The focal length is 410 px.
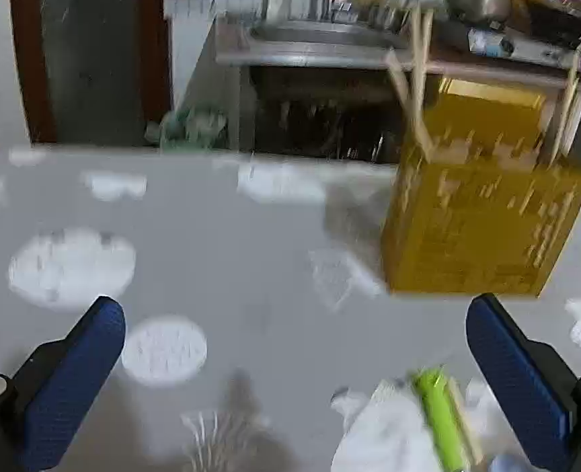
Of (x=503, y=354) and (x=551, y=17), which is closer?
(x=503, y=354)

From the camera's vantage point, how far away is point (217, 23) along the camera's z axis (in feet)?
3.969

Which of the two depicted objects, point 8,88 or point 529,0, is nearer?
point 529,0

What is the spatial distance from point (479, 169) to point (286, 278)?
0.579 ft

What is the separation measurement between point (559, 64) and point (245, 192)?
1294 millimetres

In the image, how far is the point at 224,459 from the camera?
22.2 cm

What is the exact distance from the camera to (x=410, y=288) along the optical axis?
1.112 ft

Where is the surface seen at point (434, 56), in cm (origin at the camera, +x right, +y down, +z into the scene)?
(40.6, -49.3, 103.8)

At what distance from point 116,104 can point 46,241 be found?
4.442 feet

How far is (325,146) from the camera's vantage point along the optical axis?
1428mm

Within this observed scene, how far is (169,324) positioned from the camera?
298 millimetres

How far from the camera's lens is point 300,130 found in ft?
4.520

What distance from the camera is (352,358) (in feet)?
0.948

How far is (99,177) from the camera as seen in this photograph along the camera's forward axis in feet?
1.423

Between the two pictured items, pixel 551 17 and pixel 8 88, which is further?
pixel 8 88

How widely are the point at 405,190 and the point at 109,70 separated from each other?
1467mm

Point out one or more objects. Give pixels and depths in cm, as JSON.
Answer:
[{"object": "grey tablecloth", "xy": [226, 240], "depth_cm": 37.7}, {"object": "single wooden chopstick", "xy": [479, 468], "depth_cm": 21.7}, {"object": "mustard-yellow perforated plastic utensil holder", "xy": [482, 220], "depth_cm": 29.3}, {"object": "lime-green-handled metal utensil", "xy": [445, 428], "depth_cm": 23.8}]

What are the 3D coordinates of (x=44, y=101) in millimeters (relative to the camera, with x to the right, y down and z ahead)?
(-1009, -517, 1420)
